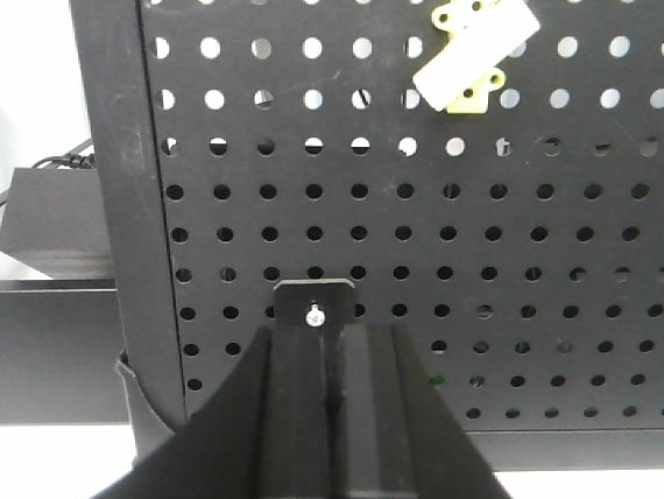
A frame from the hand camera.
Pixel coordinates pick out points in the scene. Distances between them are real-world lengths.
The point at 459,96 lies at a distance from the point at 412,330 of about 8.9 cm.
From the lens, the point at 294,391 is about 8.9 cm away.
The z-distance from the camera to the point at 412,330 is 21.7 cm.
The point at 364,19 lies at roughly 17.0 cm from the camera.
